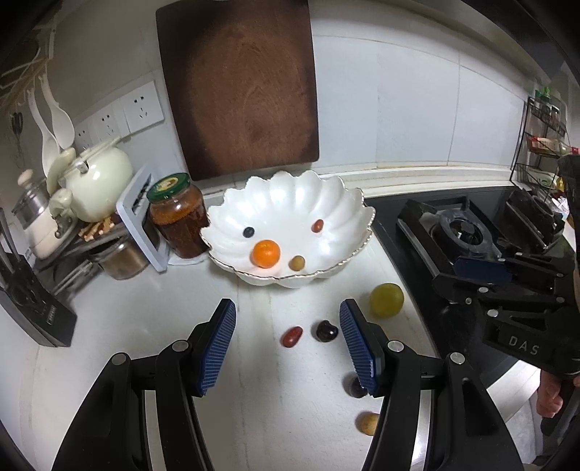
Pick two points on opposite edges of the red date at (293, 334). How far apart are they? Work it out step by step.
Actual size ~ 3.4 cm
Endpoints: (282, 346), (301, 327)
Size in the image = sqrt((301 - 282)**2 + (346 - 327)**2) = 27 px
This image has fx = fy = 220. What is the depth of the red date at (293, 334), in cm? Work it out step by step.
Distance = focal length * actual size / size in the image = 220 * 3.4 / 27 = 27.7 cm
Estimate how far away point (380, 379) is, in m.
0.064
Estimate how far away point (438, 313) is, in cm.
25.8
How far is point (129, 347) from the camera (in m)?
0.271
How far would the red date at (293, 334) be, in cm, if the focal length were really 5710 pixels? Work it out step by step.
Distance = focal length * actual size / size in the image = 5710 * 3.4 / 27 = 719.0 cm
